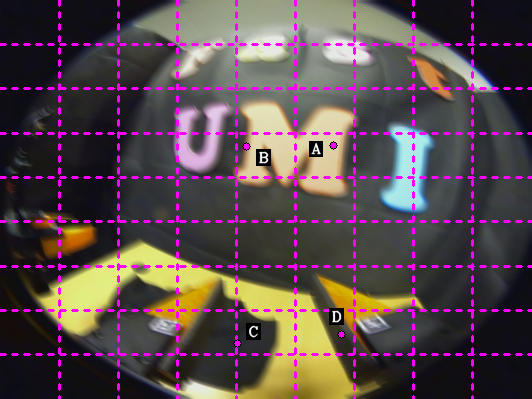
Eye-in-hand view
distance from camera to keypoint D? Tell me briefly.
Around 6.2cm.
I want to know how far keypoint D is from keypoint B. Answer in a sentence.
The distance is about 53.3cm.
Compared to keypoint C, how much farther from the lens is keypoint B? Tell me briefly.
26.7cm.
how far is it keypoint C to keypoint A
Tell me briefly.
Straight line: 58.9cm.
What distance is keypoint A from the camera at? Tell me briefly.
Roughly 46.2cm from the viewpoint.
